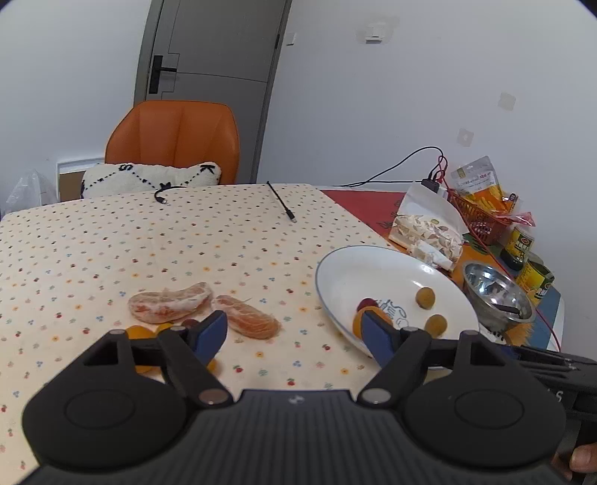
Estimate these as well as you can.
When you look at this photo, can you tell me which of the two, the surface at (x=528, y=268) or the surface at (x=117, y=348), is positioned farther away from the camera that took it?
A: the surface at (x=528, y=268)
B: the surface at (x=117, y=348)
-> A
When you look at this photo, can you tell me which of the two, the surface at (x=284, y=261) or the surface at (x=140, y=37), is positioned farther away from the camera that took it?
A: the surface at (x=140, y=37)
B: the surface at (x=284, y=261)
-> A
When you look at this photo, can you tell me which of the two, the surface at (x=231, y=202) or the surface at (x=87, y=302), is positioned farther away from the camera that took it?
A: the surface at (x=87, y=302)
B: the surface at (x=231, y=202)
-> B
